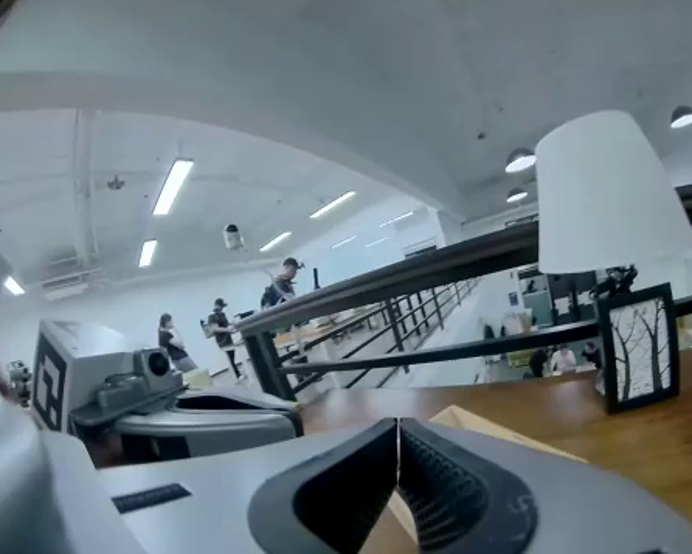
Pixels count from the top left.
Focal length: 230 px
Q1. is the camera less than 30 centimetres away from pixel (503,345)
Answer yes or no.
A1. no

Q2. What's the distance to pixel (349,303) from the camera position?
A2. 0.642 metres

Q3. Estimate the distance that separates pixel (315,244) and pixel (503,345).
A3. 5.915 metres

